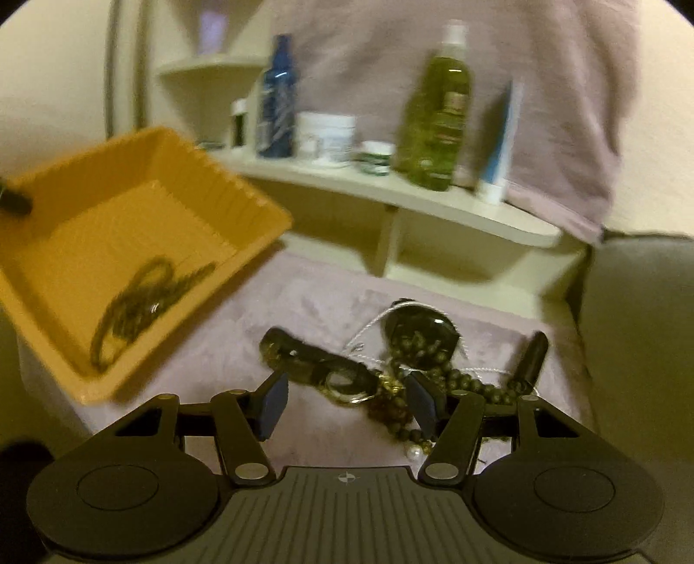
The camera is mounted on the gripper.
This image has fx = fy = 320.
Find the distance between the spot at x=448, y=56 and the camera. 23.0 centimeters
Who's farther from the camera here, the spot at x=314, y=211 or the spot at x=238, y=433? the spot at x=314, y=211
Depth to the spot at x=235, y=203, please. 32.9 centimeters
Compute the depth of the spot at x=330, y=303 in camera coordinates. 29.2 centimeters
